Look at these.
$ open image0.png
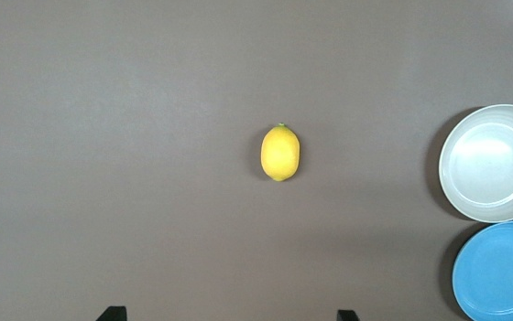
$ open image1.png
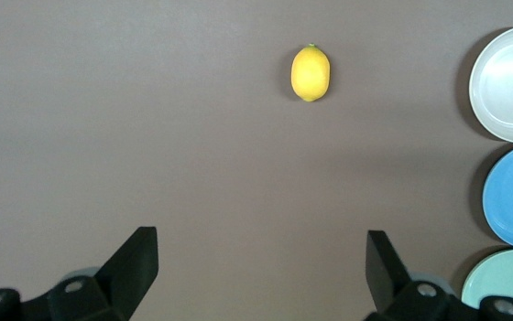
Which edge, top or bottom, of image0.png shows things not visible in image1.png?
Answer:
top
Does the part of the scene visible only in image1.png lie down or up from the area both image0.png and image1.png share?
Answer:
down
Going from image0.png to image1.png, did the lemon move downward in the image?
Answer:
no
